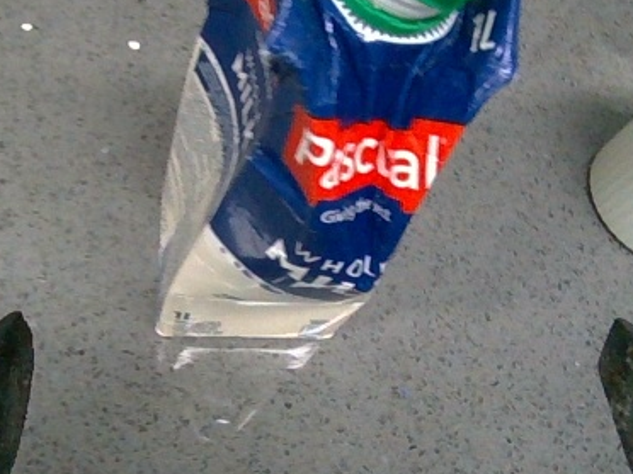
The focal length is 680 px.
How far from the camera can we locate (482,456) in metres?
0.286

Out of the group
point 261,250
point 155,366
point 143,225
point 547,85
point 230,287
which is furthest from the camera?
point 547,85

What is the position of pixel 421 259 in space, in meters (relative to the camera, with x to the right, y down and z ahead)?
(0.047, 0.010, 0.319)

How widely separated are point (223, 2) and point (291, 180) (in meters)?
0.072

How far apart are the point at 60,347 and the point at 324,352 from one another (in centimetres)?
10.7

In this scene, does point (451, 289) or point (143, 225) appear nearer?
point (143, 225)

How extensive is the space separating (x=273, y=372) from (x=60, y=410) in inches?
3.30

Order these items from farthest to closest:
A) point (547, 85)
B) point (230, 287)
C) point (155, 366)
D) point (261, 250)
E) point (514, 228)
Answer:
point (547, 85) → point (514, 228) → point (155, 366) → point (230, 287) → point (261, 250)

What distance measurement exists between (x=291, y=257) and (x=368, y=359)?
0.145 m

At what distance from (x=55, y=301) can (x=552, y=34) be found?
12.56 inches

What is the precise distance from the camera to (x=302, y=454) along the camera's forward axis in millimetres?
266

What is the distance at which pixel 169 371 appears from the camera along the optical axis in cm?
26.5

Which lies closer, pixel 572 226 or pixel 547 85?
pixel 572 226

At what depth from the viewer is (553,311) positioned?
326 millimetres

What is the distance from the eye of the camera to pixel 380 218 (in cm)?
14.8

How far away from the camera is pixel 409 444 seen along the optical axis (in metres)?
0.280

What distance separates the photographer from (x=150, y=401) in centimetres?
25.9

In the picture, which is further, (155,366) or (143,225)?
(143,225)

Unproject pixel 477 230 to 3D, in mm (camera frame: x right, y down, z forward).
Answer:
(76, -3, 335)

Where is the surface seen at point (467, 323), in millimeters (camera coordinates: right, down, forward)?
(66, 38, 311)

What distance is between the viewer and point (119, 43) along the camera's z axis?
33.0cm

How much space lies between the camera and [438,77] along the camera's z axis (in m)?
0.133

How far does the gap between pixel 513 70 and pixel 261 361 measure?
18.2 centimetres
